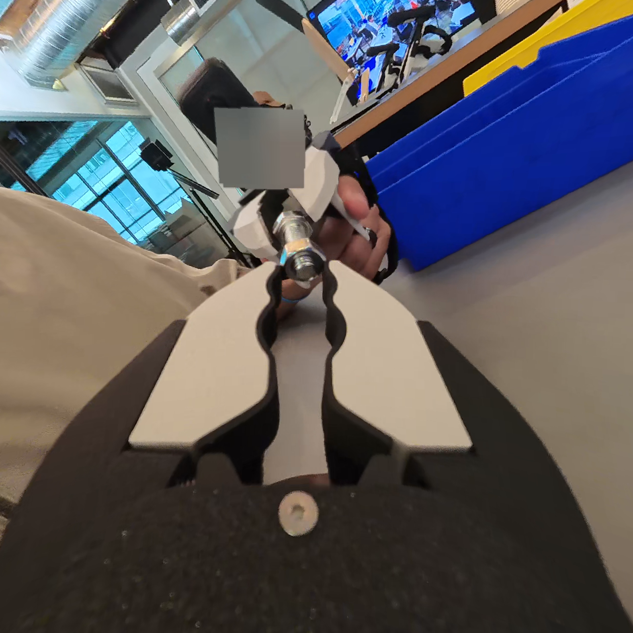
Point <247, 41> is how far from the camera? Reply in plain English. Roughly 3.77 m.
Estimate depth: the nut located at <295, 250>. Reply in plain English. Maybe 0.13 m.
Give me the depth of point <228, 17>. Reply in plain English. It's 3.64 m away.
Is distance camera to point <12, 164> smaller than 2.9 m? Yes
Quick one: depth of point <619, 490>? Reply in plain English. 0.15 m, roughly.
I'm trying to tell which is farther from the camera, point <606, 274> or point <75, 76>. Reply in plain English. point <75, 76>
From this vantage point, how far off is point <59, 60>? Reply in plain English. Roughly 2.73 m from the viewpoint.
